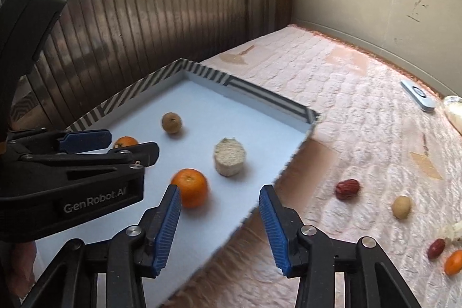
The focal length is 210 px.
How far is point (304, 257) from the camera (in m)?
0.062
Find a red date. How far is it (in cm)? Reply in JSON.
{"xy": [347, 189], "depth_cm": 16.7}
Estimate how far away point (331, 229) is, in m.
0.155
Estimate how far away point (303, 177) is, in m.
0.196
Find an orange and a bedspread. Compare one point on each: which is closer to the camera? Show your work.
Orange: pixel (190, 187), depth ≈ 16.5 cm
Bedspread: pixel (334, 101), depth ≈ 28.3 cm
Comparison: 16.5 < 28.3
Closer: orange
